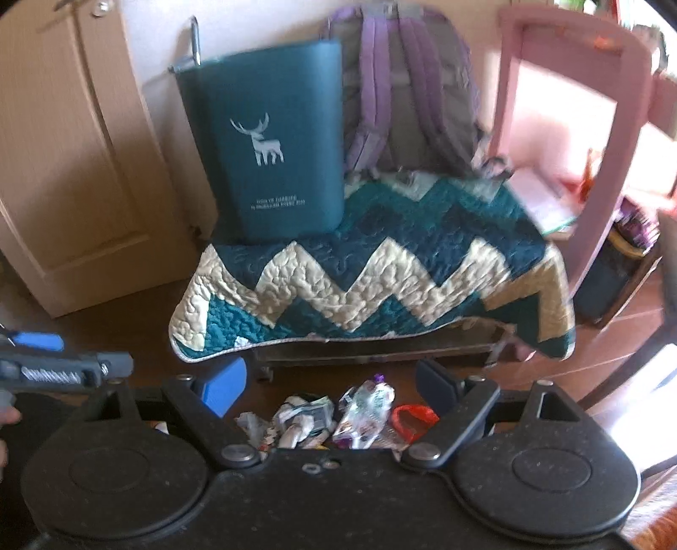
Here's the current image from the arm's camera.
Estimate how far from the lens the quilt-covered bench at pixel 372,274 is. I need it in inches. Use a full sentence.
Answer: The depth of the quilt-covered bench at pixel 372,274 is 18.0 inches.
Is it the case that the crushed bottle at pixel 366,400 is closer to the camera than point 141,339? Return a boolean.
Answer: True
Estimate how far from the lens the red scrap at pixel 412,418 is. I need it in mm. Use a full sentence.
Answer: The red scrap at pixel 412,418 has a depth from the camera of 648 millimetres.
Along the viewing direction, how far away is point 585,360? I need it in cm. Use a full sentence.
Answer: Seen from the camera, point 585,360 lies at a depth of 68.5 centimetres.
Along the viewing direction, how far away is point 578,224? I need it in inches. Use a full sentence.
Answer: From the viewpoint of this photo, point 578,224 is 17.4 inches away.
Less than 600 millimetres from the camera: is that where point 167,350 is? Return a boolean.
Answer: False
